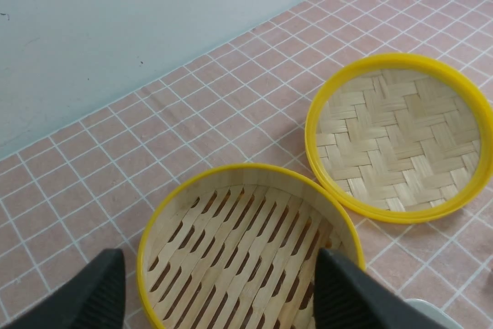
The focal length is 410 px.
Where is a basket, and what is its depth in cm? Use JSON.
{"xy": [240, 227], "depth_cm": 47.3}
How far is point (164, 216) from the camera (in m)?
0.46
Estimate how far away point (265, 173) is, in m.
0.49
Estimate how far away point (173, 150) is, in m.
0.59
